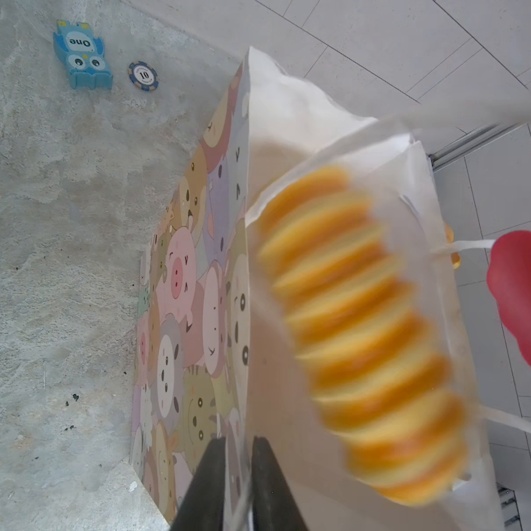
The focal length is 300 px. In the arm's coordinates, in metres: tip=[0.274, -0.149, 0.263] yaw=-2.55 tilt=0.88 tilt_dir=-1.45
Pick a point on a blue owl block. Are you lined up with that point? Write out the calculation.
Blue owl block: at (80, 48)
Going straight down, the gripper lands at: (196, 431)
Error right in the picture ~ -0.084 m
Error up in the picture ~ 0.364 m
Picture right, in the arm's axes = (cos(yaw), sin(yaw)) = (cos(-2.55), sin(-2.55)) = (-0.830, -0.558)
Picture up, in the arm's axes = (-sin(yaw), cos(yaw)) = (0.558, -0.830)
Move = error right * picture right + error up * picture up = -0.084 * (-0.830, -0.558) + 0.364 * (0.558, -0.830) = (0.273, -0.255) m
Target = tip + move = (0.274, -0.149) + (0.273, -0.255) = (0.547, -0.404) m
Distance to move = sqrt(0.273**2 + (-0.255)**2) = 0.374 m
Lined up (within 0.02 m)? 0.374 >= 0.02, so no
